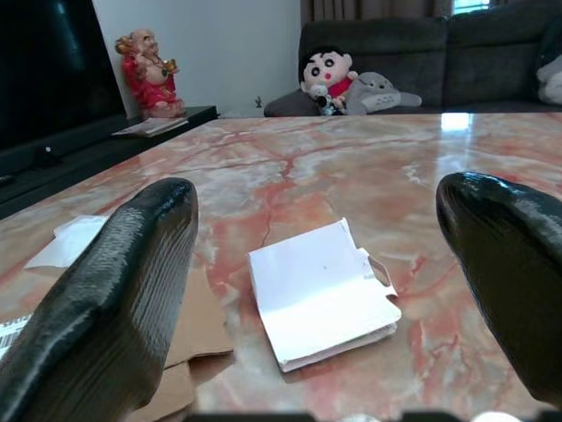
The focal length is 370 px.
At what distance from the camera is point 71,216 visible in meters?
0.495

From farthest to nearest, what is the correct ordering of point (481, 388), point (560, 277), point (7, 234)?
point (7, 234) > point (481, 388) > point (560, 277)

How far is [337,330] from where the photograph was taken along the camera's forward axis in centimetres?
24.8

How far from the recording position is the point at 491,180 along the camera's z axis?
8.5cm

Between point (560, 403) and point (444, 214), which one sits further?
point (444, 214)

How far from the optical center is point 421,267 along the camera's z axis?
12.20 inches

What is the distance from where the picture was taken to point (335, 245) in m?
0.290

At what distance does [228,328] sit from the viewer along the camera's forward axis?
272mm

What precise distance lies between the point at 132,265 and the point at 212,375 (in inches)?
7.88

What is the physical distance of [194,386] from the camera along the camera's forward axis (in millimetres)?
231

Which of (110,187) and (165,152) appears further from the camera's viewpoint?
(165,152)

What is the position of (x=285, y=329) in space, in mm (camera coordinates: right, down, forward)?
(3, 82, 258)

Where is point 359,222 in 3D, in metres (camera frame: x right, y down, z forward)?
(0.081, 0.011, 0.388)

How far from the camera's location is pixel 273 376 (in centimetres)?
23.2

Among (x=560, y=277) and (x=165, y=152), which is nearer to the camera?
(x=560, y=277)

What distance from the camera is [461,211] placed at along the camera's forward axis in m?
0.089

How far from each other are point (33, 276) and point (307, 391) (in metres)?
0.304

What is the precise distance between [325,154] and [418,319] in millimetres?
374

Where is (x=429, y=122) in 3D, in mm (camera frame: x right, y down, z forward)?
(276, -165, 694)

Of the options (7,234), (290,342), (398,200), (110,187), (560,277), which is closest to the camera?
(560,277)

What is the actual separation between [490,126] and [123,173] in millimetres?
637

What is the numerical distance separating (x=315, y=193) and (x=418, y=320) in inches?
9.21

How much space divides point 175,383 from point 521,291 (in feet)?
0.714
